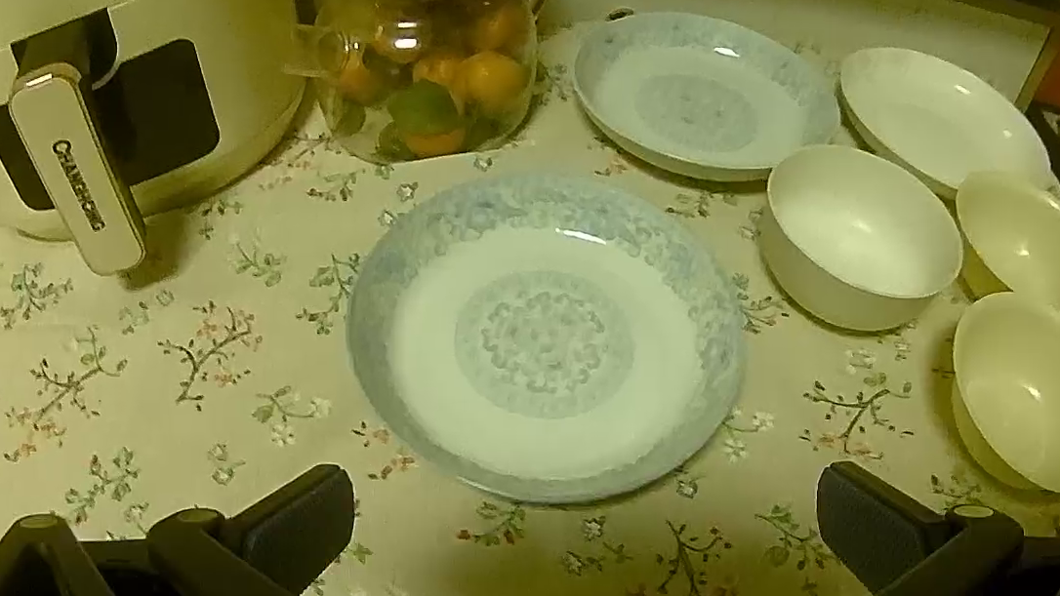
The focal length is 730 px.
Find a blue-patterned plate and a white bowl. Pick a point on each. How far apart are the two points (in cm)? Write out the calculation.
Blue-patterned plate: at (550, 339), depth ≈ 34.5 cm
White bowl: at (859, 243), depth ≈ 40.6 cm
Offset across the image ≈ 18.7 cm
Depth offset = 40.6 − 34.5 = 6.1 cm
Distance = √(offset across the image² + depth offset²) = √(18.7² + 6.1²) = 19.7 cm
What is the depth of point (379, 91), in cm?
39.2
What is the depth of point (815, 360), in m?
0.355
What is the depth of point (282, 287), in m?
0.348
